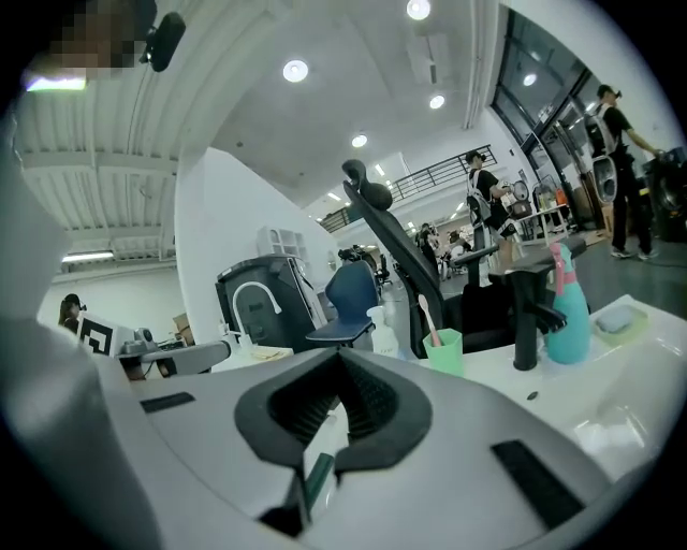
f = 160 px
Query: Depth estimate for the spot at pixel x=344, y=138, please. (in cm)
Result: 411
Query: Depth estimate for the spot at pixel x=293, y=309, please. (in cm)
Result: 114
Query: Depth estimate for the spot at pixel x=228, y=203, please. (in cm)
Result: 211
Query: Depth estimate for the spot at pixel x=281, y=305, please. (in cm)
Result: 107
